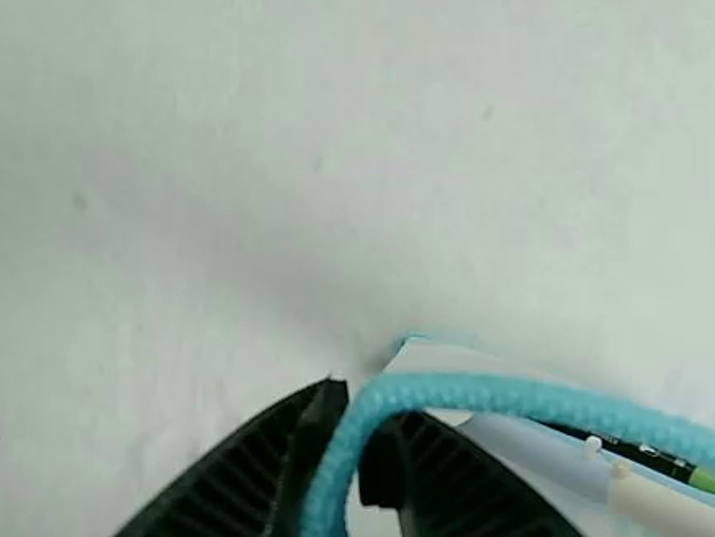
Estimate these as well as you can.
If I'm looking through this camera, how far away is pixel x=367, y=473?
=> 122 millimeters.
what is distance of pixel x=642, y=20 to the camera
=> 272 millimeters.
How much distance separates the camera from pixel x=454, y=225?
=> 269 millimeters.
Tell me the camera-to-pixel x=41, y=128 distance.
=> 263 millimeters.
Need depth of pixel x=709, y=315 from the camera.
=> 273 millimeters.
